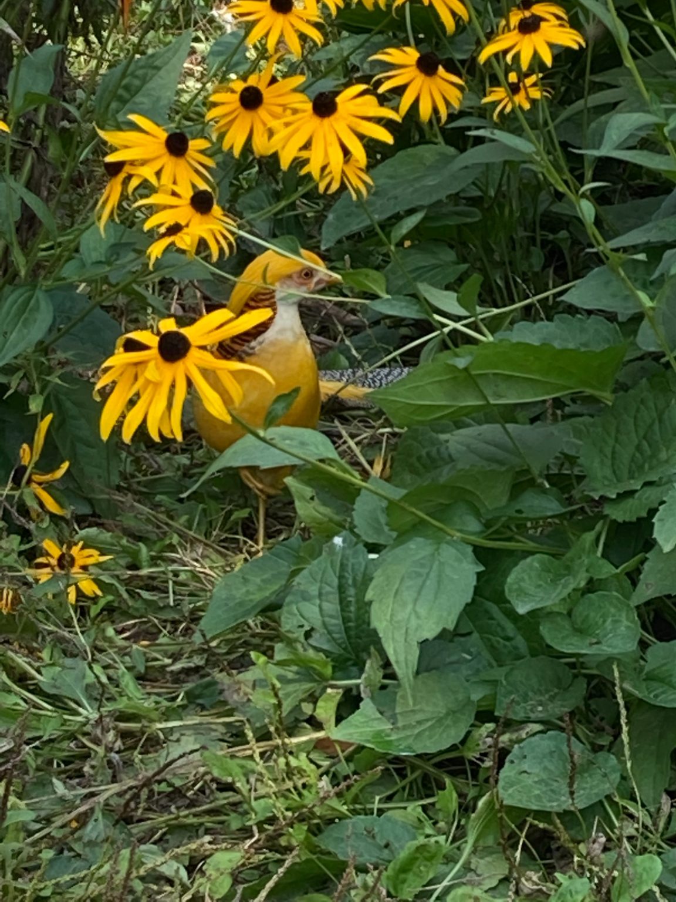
How much farther from the viewer is pixel column 155, row 477 than the green leaf at column 497, row 380, in metres? Leave out the unit.
0.34
What's the camera depth reading for pixel column 146, row 537, in metres? Leave out the unit.
1.61
Pixel column 217, row 537 — depth, in metres? Leave out the unit.
1.61
Checking: how far is pixel column 217, row 537 from the green leaf at column 497, row 380, in metres? Leave out the unit.
0.35
From the camera, how far is pixel column 622, row 457, in metres? Leave out the unit.
1.34
How far apart are pixel column 155, row 477 and pixel column 622, row 457 in real space, point to point, in metres? Leave out the unit.
0.47
